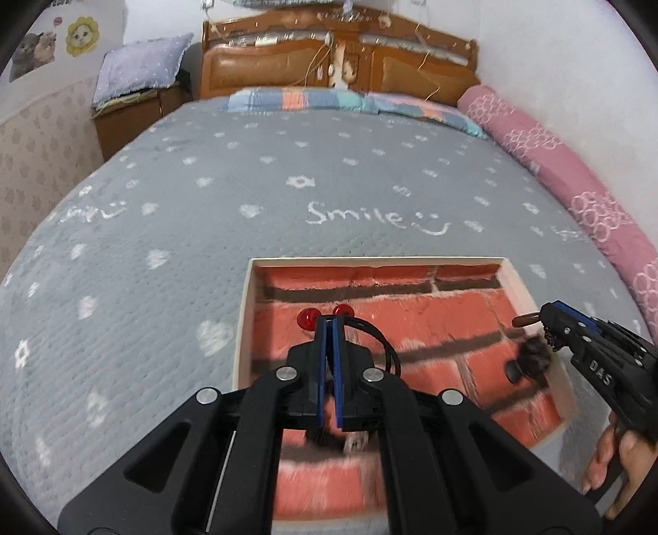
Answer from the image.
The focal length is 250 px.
Is a shallow tray visible?

yes

How far apart, point to point, are the grey bedspread seen at (x=165, y=205) and the point at (x=324, y=242) in inches? Just the number.

11.8

